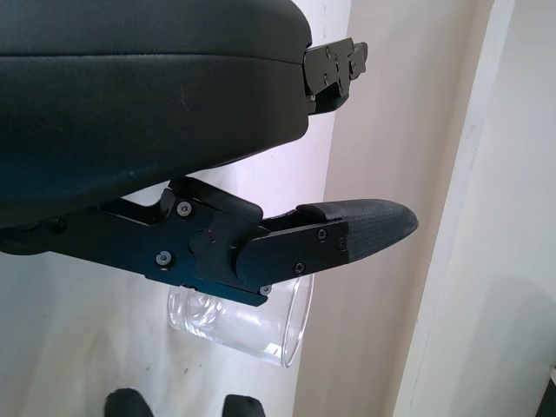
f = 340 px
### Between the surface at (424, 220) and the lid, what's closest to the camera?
not found

### How far does the camera sit from the surface at (426, 148)? Report lengths in centimeters.
53.5

### what is distance of the surface at (541, 162) to the camera
Report lengths in centimeters.
50.2

